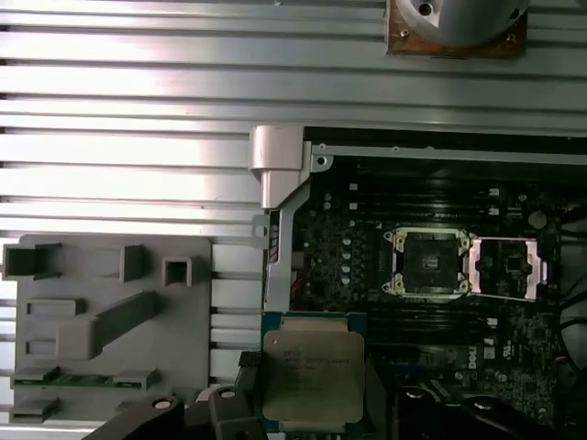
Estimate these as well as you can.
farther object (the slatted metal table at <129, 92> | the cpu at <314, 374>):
the slatted metal table
